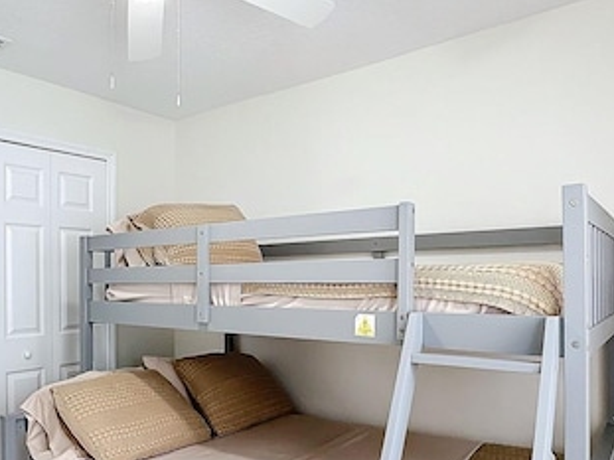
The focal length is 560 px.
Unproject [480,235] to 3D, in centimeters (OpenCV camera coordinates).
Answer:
(73, 4, 253)

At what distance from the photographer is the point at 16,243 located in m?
2.85

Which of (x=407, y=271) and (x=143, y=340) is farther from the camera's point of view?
(x=143, y=340)

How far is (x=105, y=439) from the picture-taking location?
6.70 feet

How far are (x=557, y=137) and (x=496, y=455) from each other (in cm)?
134

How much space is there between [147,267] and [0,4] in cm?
123

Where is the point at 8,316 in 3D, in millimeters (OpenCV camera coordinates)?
(-1605, 467, 2784)

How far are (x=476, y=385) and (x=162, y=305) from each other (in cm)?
147

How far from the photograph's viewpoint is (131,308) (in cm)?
238

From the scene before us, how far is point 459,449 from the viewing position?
2.39 m

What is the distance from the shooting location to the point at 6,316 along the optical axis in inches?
109

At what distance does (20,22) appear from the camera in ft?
7.87

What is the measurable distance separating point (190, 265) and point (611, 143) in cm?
173

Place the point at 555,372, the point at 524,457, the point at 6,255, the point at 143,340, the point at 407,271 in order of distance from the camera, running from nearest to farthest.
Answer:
the point at 555,372 < the point at 407,271 < the point at 524,457 < the point at 6,255 < the point at 143,340

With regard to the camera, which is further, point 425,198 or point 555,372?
point 425,198

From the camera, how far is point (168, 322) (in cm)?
217

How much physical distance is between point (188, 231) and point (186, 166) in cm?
172

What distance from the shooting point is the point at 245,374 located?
9.47 ft

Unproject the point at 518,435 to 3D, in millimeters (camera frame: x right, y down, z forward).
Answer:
(907, 908, 2487)

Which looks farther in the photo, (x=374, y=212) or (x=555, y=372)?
(x=374, y=212)

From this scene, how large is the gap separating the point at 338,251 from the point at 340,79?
0.93 m

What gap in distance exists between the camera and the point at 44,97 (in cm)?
305

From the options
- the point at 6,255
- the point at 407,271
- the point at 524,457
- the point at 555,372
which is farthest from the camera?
the point at 6,255
